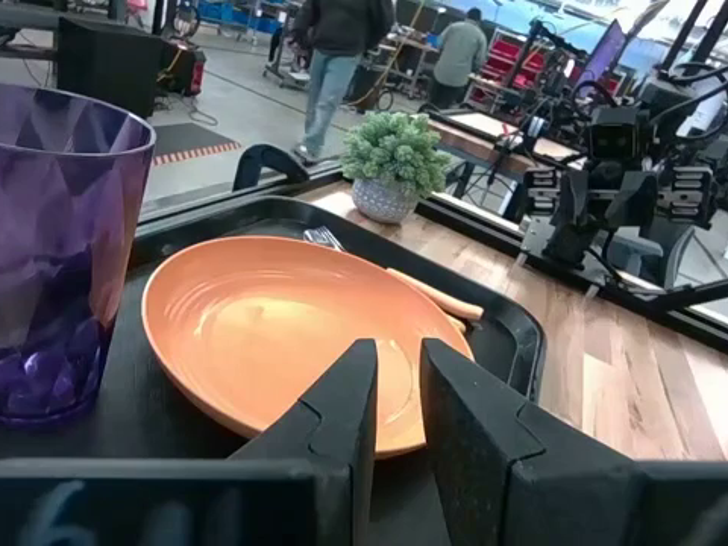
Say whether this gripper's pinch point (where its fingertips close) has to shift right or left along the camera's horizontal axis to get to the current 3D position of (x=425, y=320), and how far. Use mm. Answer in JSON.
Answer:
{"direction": "right", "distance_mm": 45}

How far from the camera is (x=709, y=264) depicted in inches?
179.53

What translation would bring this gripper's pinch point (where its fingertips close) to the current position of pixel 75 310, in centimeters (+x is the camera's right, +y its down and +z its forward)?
(-14.7, -0.2, 12.3)

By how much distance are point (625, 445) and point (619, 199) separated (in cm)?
23.4

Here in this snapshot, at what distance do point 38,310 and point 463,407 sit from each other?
219mm

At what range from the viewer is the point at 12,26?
2773 millimetres

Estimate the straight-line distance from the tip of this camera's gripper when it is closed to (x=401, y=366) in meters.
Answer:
0.290

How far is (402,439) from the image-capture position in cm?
29.9

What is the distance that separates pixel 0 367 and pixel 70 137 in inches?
4.60

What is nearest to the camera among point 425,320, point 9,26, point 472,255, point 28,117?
point 28,117

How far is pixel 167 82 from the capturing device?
13.598ft

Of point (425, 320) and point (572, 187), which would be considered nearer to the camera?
point (425, 320)

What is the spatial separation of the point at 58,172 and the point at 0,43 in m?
3.617

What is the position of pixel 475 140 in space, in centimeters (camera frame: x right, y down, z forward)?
(39.2, -46.7, 173.7)

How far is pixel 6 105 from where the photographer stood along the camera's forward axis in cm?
22.5

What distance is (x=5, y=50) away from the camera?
2.851 metres

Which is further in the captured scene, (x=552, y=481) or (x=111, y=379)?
(x=111, y=379)

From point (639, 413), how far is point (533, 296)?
0.671ft

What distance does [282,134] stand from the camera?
4.304m

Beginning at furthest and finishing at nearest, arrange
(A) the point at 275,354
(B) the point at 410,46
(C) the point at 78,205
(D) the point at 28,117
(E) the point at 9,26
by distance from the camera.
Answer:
(B) the point at 410,46 → (E) the point at 9,26 → (A) the point at 275,354 → (D) the point at 28,117 → (C) the point at 78,205

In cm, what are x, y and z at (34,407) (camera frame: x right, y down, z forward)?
(-17.0, 6.9, 24.8)

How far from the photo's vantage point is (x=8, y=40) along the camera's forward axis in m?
2.919

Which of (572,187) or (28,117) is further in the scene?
(572,187)

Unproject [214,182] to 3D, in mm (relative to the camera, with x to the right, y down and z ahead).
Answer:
(-885, -534, 2901)

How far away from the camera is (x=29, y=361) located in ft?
0.765

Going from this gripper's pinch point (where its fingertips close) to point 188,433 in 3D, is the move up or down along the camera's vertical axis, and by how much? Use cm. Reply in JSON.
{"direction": "down", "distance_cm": 7.3}

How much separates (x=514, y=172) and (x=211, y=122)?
9.887 ft
